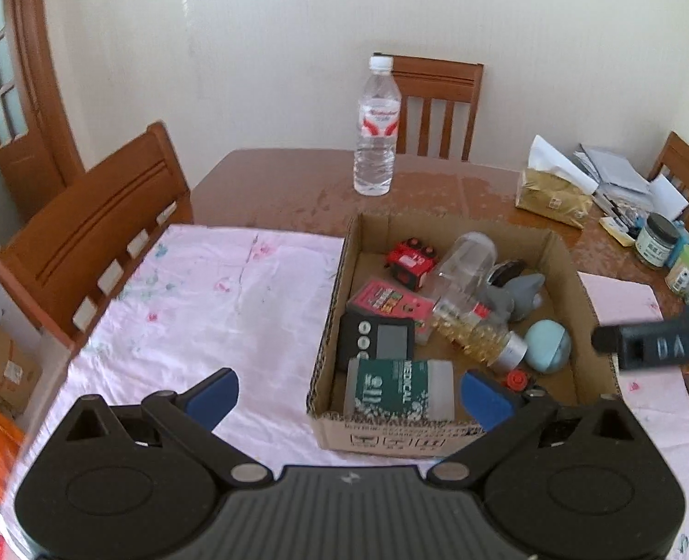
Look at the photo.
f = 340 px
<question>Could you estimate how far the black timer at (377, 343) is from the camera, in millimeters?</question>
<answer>299 mm or so.</answer>
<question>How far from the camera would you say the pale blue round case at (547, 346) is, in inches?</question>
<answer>It's 11.0 in away.</answer>
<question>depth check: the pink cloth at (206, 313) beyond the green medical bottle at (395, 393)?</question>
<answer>yes</answer>
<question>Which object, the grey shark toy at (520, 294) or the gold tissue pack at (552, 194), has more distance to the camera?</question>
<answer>The farther one is the gold tissue pack.</answer>
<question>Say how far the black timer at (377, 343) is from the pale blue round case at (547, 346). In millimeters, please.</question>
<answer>Just about 163 mm.</answer>
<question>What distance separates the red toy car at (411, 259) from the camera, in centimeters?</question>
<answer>36.3 cm.</answer>
